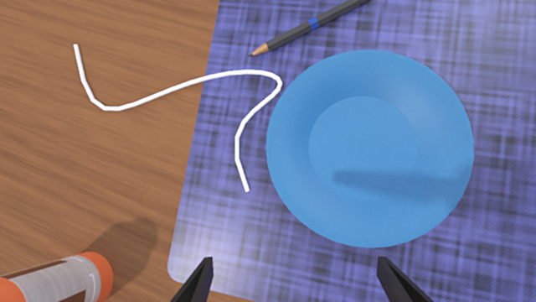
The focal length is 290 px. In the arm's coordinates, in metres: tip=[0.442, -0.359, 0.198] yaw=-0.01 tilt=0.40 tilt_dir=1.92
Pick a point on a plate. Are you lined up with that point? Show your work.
Plate: at (369, 148)
Spot straight below the gripper: (306, 226)
Gap right in the image ≈ 0.051 m
Gap up in the image ≈ 0.061 m
Image right, in the arm's axes = (cos(yaw), sin(yaw)) = (cos(-0.01), sin(-0.01)) = (1.000, -0.010)
Image up, in the arm's axes = (-sin(yaw), cos(yaw)) = (0.010, 1.000)
Move = gap right · image right + gap up · image up = 0.051 · (1.000, -0.010) + 0.061 · (0.010, 1.000) = (0.052, 0.060) m
Target = tip + move = (0.442, -0.359) + (0.052, 0.060) = (0.494, -0.299) m
Distance to move = √(0.052² + 0.060²) = 0.079 m
Lined up (within 0.02 m)? 0.079 ≥ 0.02, so no
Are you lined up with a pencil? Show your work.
Pencil: at (308, 26)
Spot straight below the gripper: (306, 226)
Gap right in the image ≈ 0.006 m
Gap up in the image ≈ 0.164 m
Image right, in the arm's axes = (cos(yaw), sin(yaw)) = (cos(-0.01), sin(-0.01)) = (1.000, -0.010)
Image up, in the arm's axes = (-sin(yaw), cos(yaw)) = (0.010, 1.000)
Move = gap right · image right + gap up · image up = 0.006 · (1.000, -0.010) + 0.164 · (0.010, 1.000) = (0.008, 0.164) m
Target = tip + move = (0.442, -0.359) + (0.008, 0.164) = (0.450, -0.195) m
Distance to move = √(0.008² + 0.164²) = 0.164 m
Lined up (within 0.02 m)? 0.164 ≥ 0.02, so no
